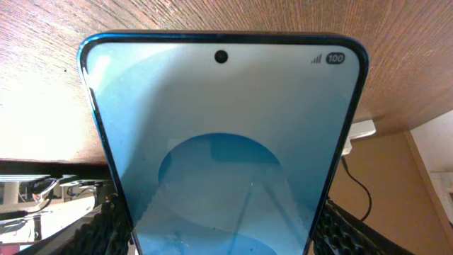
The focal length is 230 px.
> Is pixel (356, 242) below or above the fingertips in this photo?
In the photo, pixel (356, 242) is below the fingertips.
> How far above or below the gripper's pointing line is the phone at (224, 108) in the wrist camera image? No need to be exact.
In the gripper's frame, the phone at (224, 108) sits relative to its pointing line, up or down, at 0.05 meters up.
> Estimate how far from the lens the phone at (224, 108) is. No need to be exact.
The phone at (224, 108) has a depth from the camera of 0.07 meters.
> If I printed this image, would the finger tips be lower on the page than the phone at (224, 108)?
Yes.
